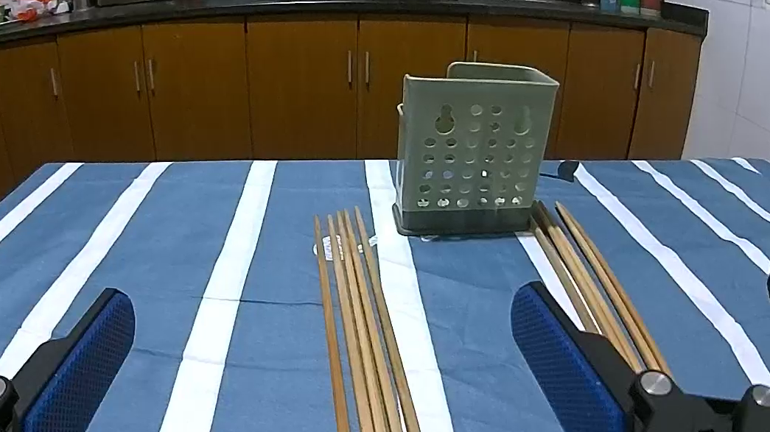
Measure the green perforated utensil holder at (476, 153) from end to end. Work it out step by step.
Real span ≈ 15.9 cm
Edges: (472, 235), (480, 63)
Span in pixels = sqrt((480 - 472)^2 + (235 - 63)^2) = 172 px
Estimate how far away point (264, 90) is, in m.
1.564
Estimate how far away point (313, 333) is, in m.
0.286
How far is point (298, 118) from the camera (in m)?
1.605
